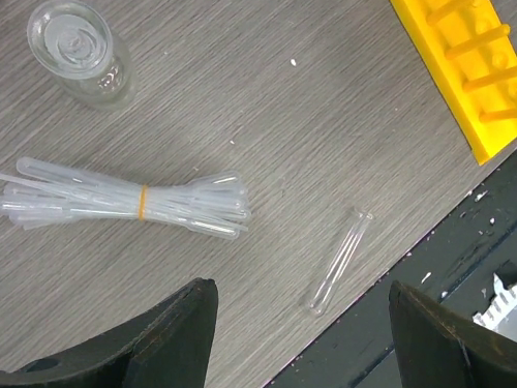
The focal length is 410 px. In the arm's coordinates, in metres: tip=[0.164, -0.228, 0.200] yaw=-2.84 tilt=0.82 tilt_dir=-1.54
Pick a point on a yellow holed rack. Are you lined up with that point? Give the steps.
Yellow holed rack: pixel (458, 33)
Where the gripper would land if lowered straight down: (240, 238)
Error right in the image ≈ 0.183 m
Error up in the image ≈ 0.170 m
Image right, in the arm's axes = (cos(yaw), sin(yaw)) = (cos(-2.84), sin(-2.84)) = (-0.955, -0.297)
Image up, in the arm's axes = (-sin(yaw), cos(yaw)) = (0.297, -0.955)
Move = error right * image right + error up * image up = 0.183 * (-0.955, -0.297) + 0.170 * (0.297, -0.955) = (-0.124, -0.217) m
Goal = tip + move = (0.164, -0.228) + (-0.124, -0.217) = (0.040, -0.445) m
Length of the move = sqrt((-0.124)^2 + (-0.217)^2) = 0.250 m
Lined up (within 0.02 m)? 0.250 >= 0.02, so no
